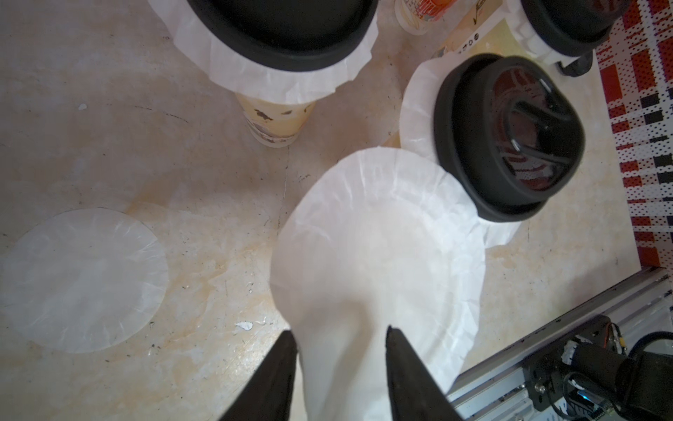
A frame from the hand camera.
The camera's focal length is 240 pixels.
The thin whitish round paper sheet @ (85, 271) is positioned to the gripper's left.
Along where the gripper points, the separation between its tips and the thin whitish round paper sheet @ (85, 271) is 10.4 centimetres.
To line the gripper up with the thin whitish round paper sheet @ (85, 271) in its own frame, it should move 22.9 centimetres left and 5.5 centimetres down.
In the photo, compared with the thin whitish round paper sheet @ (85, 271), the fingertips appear lower.
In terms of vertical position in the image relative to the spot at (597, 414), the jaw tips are further up.
